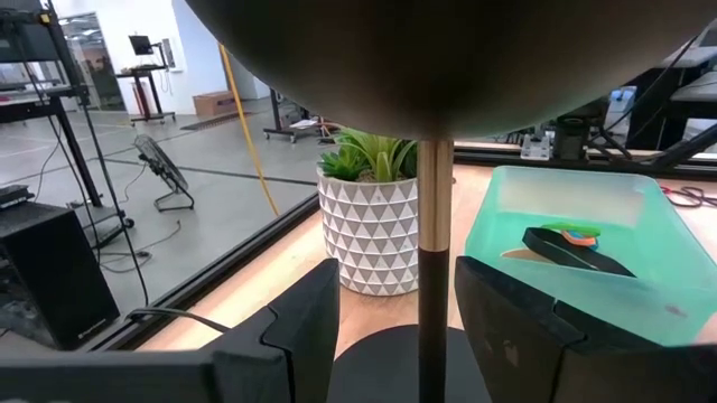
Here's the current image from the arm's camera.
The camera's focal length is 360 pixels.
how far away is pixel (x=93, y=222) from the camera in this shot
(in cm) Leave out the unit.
238.0
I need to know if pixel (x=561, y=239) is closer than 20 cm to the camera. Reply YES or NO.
NO
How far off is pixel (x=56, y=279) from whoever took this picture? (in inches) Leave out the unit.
56.4
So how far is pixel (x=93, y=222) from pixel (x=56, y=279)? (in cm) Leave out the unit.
111.5
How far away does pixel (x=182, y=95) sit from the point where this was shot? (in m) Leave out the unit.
5.299
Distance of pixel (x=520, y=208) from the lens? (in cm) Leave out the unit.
53.0
